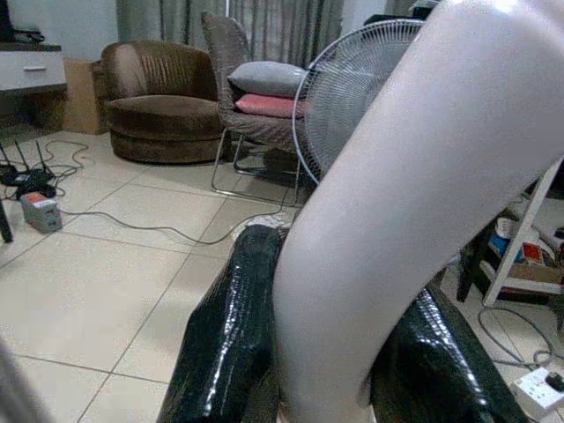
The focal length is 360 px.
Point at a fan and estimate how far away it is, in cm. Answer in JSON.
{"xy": [345, 78], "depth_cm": 78.6}
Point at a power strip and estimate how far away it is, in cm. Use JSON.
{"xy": [538, 397], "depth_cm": 80.0}
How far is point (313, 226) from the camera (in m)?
0.062
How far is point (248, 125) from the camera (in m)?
1.556
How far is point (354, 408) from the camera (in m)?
0.072
